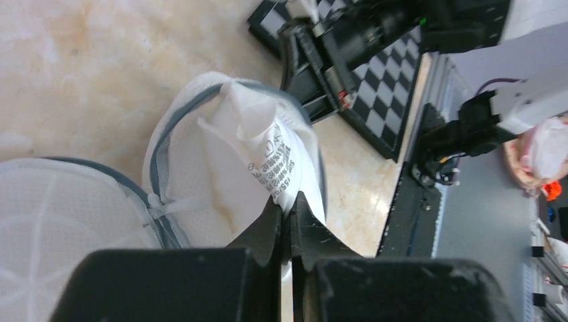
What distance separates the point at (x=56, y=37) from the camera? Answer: It's about 10 inches away.
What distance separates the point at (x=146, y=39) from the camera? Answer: It's about 12 inches away.
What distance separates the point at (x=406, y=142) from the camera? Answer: It's about 21 inches away.
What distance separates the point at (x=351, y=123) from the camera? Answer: It's about 18 inches away.
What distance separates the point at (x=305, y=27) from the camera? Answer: It's about 11 inches away.
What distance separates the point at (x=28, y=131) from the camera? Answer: It's about 9 inches away.
